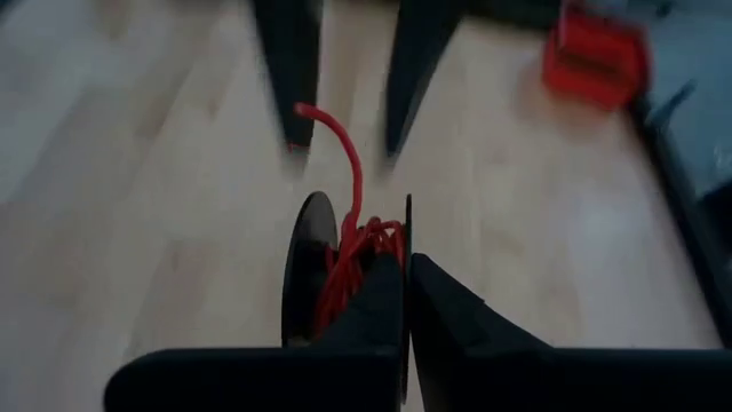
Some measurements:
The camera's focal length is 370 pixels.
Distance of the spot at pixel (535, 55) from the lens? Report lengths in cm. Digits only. 48.5
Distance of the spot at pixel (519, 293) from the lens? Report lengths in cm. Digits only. 30.9
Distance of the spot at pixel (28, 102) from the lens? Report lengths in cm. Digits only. 33.0
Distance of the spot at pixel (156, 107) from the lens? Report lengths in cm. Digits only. 34.9
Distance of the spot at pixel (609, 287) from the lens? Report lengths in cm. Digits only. 32.5
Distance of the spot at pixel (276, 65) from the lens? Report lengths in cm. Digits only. 11.8
